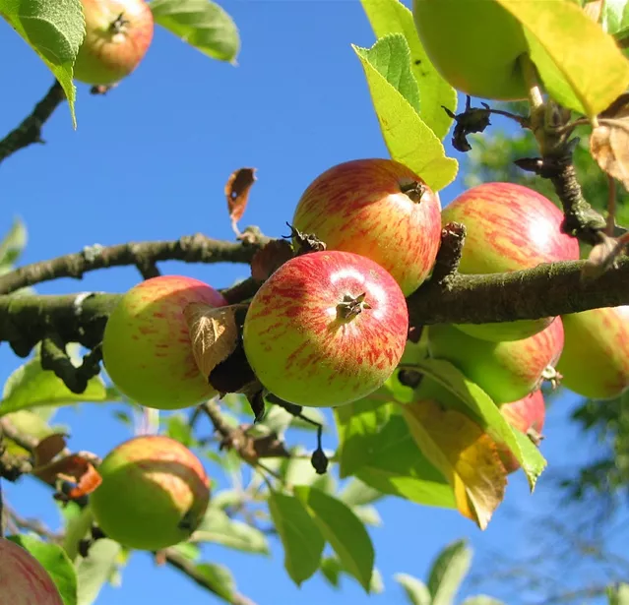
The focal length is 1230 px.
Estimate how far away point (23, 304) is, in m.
0.693
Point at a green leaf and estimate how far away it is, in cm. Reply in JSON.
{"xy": [404, 114], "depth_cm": 51.4}
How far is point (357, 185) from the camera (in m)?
0.527
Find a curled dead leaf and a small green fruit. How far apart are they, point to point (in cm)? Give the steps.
Curled dead leaf: pixel (460, 456), depth: about 60.9 cm
Small green fruit: pixel (151, 493), depth: about 68.6 cm
Offset across the image: about 16.6 cm
Depth offset = 68.6 - 60.9 = 7.7 cm
Straight-line distance = sqrt(offset across the image^2 + depth offset^2) = sqrt(16.6^2 + 7.7^2) = 18.3 cm
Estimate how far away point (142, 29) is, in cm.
75.8
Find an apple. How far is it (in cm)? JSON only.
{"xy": [326, 330], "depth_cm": 46.5}
